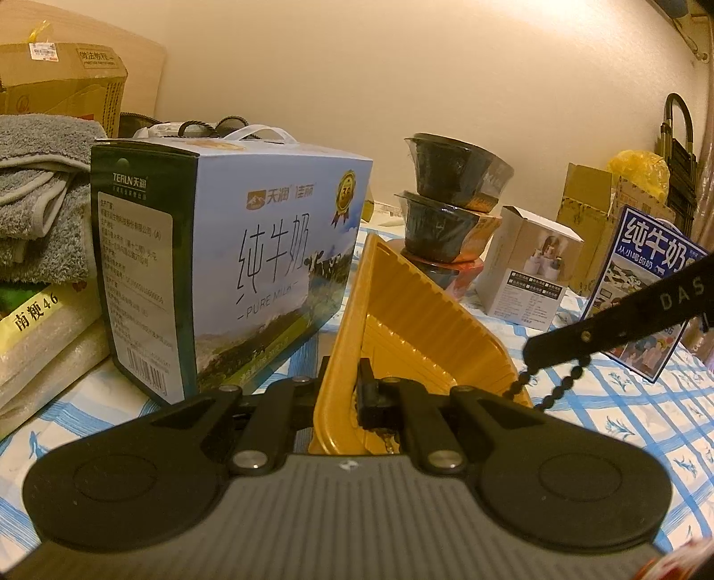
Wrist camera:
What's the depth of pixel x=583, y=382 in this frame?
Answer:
Depth: 381mm.
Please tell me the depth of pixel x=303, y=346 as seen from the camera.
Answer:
Around 345mm.
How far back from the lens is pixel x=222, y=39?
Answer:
945mm or so.
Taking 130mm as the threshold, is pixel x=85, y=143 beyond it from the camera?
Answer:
Yes.
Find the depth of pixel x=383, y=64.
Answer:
Around 1021mm.
